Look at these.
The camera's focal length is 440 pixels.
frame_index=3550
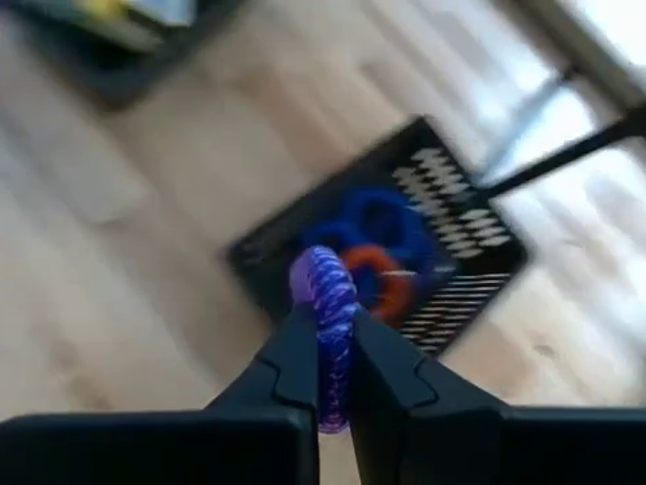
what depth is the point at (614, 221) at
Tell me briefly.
Roughly 378 millimeters.
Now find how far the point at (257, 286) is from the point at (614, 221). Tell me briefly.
That's roughly 311 millimeters.
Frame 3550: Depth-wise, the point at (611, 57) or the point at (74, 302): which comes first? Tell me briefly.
The point at (74, 302) is in front.
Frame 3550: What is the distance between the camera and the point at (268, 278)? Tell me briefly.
Depth: 247 millimeters.
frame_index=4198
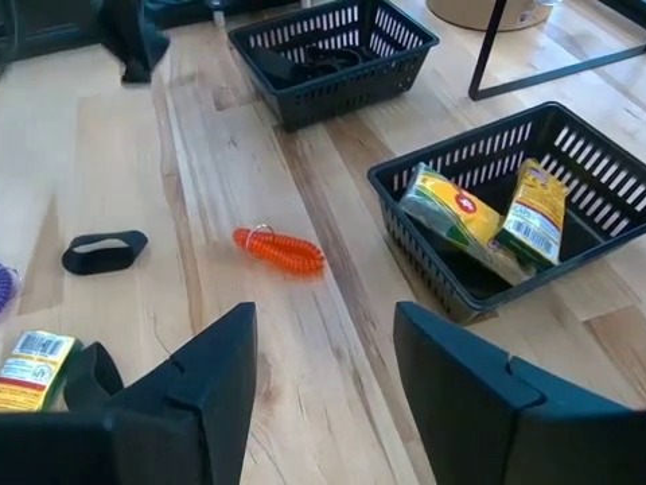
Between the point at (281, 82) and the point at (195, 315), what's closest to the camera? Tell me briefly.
The point at (195, 315) is nearer the lens.
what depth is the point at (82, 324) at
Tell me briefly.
It's 277 millimeters away.
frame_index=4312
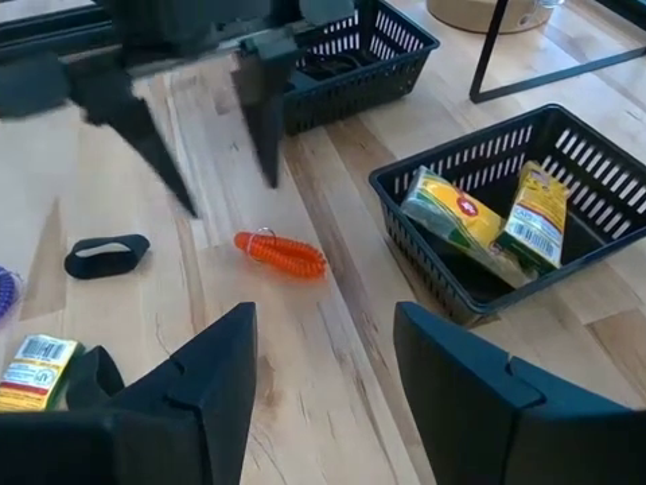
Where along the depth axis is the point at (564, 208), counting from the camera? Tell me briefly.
Around 295 millimeters.
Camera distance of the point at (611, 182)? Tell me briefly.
Looks like 298 millimeters.
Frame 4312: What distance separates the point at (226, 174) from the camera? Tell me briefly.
That's 362 millimeters.
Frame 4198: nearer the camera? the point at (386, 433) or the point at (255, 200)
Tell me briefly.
The point at (386, 433) is nearer.
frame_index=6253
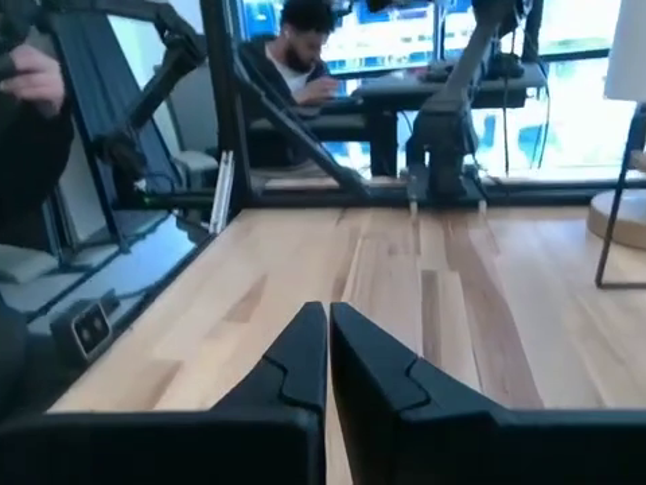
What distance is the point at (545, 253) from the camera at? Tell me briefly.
The depth is 567 millimeters.
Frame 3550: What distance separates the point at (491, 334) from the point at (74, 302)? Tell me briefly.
Around 268 millimeters.
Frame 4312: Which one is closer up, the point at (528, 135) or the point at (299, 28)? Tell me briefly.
Pretty sure it's the point at (299, 28).
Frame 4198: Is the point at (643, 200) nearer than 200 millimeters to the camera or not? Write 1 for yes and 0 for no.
0
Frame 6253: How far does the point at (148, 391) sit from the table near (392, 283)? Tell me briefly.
I'd say 290 millimeters.
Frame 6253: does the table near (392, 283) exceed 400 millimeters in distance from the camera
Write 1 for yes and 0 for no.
1
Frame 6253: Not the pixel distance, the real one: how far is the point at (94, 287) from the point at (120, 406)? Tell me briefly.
They're about 2186 millimeters apart.
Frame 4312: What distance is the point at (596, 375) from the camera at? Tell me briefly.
Approximately 258 millimeters.
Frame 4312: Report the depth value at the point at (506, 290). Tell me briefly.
Close to 286 millimeters.
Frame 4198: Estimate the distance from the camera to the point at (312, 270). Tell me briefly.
297 millimeters from the camera.
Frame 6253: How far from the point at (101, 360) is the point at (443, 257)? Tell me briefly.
I get 416 millimeters.
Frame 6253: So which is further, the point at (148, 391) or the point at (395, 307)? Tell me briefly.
Probably the point at (395, 307).
